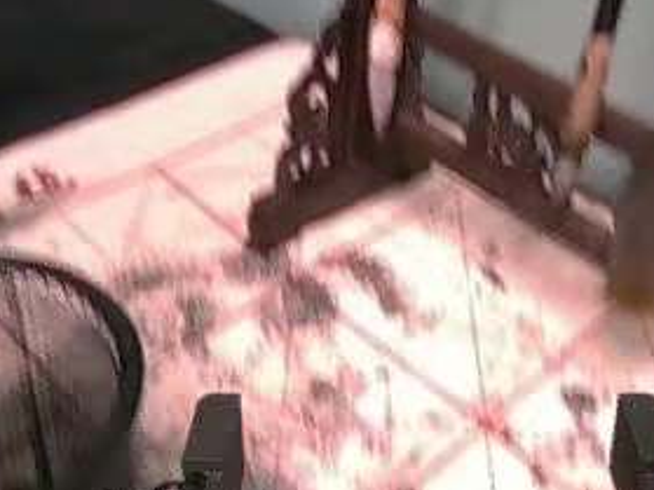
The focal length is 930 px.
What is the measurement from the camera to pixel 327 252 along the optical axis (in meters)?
0.45

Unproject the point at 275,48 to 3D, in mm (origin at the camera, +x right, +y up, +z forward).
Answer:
(-32, 123, 571)

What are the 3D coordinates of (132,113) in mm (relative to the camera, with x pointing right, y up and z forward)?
(-110, 75, 525)

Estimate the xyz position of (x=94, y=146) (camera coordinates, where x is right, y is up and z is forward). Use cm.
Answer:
(-12.4, 5.4, 50.1)

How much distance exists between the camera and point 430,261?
0.45m

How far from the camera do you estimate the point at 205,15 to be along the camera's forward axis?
597 millimetres

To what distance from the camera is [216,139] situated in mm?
512

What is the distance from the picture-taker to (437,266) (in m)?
0.45

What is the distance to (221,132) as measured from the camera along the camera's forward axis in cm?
51.5

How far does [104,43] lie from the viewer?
570 millimetres

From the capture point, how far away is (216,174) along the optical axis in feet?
1.61

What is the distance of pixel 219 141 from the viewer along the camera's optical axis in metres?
0.51
